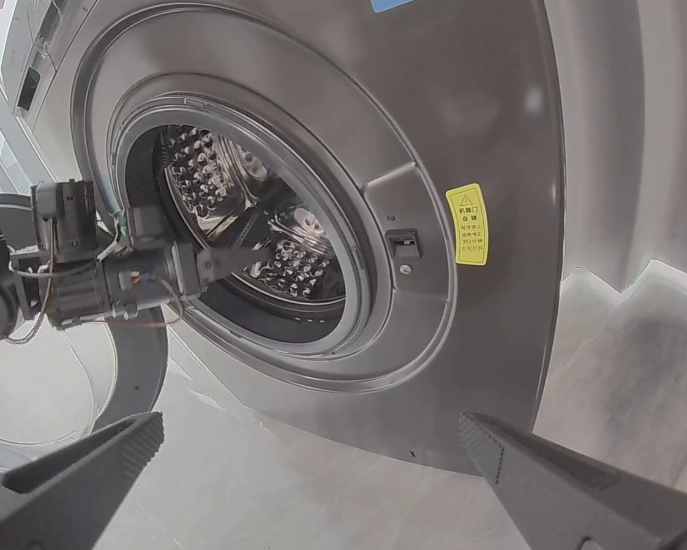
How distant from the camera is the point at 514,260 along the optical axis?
0.180 m

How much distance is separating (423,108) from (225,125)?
0.437ft

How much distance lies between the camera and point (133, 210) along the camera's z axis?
0.331 m

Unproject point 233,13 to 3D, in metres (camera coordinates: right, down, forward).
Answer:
(-0.058, -0.146, 0.137)

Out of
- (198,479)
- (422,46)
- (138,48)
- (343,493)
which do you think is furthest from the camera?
(198,479)

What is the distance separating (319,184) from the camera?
20.4 cm

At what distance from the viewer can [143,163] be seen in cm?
30.5

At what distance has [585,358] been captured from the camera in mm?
532

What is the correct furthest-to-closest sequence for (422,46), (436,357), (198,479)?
1. (198,479)
2. (436,357)
3. (422,46)

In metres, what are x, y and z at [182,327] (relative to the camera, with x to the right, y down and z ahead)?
(-0.286, 0.097, 0.521)

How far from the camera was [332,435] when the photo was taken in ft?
1.864

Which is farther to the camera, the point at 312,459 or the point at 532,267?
the point at 312,459

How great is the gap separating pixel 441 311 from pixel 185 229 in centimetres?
37.0

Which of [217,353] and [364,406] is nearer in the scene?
[364,406]

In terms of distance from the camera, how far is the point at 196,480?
23.26 inches

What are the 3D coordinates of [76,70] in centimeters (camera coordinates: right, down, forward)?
(-24.4, -18.9, 19.7)

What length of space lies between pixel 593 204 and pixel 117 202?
82.6cm

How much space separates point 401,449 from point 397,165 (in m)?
0.455

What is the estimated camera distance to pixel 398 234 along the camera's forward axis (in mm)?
208

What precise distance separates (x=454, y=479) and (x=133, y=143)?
0.640 m

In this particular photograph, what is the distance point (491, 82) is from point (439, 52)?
2.7 centimetres

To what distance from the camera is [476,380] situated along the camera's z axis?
0.276 meters

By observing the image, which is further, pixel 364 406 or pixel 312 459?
pixel 312 459
